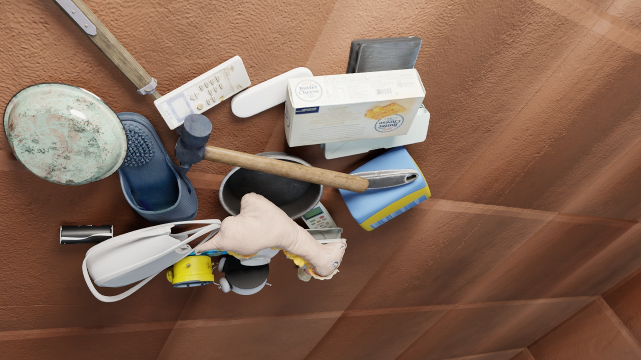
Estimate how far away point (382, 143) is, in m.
0.79
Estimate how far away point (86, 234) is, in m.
0.78
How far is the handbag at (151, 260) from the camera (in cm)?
80.3
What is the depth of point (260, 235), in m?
0.83
